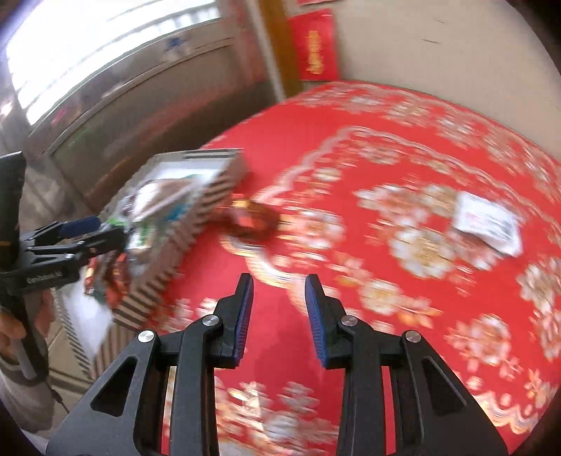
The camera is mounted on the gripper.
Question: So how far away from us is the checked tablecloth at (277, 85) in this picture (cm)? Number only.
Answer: not in frame

Question: Is there a red tablecloth in this image? (Y/N)
Answer: Y

Question: depth of the surface at (206, 306)
(in cm) Number only.
Answer: 17.4

